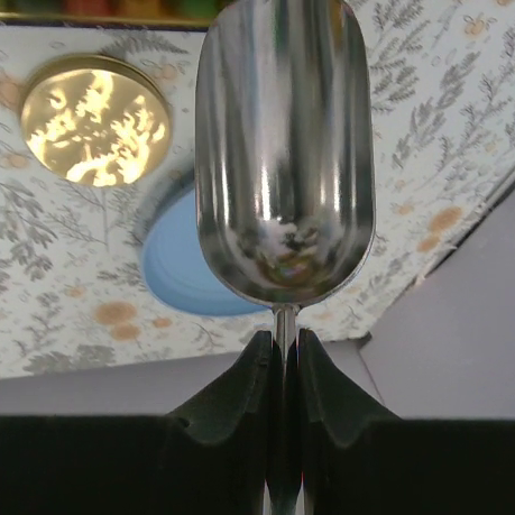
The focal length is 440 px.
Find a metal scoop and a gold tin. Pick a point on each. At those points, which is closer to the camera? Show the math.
Metal scoop: at (285, 174), depth ≈ 13.5 cm
Gold tin: at (95, 118), depth ≈ 25.0 cm
Compare the depths: 13.5 < 25.0
Closer: metal scoop
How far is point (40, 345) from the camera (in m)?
0.431
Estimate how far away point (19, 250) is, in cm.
32.6
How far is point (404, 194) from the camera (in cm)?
41.8
